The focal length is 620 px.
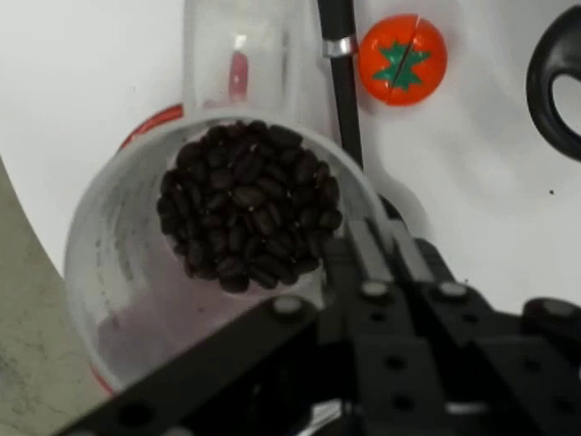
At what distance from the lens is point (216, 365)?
0.105 m

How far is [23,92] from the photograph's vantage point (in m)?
0.525

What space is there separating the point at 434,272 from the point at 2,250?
1721 millimetres

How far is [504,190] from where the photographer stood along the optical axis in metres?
0.459

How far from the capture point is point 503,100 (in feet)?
1.433

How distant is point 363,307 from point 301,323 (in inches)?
0.61

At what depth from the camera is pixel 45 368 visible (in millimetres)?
1774

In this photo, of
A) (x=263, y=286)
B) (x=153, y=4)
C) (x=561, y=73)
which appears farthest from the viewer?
(x=153, y=4)

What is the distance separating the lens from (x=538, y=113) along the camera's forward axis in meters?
0.316

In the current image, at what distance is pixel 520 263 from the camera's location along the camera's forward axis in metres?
0.476

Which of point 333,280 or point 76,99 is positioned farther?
point 76,99

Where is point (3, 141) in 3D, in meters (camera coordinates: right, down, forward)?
(-0.263, -0.070, 0.550)

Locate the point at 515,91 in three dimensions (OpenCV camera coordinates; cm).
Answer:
(15.5, -8.8, 43.3)

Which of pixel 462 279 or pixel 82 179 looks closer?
pixel 462 279

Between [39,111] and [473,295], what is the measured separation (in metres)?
0.485

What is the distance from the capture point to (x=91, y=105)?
51.4 centimetres

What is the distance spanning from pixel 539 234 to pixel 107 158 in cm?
35.6

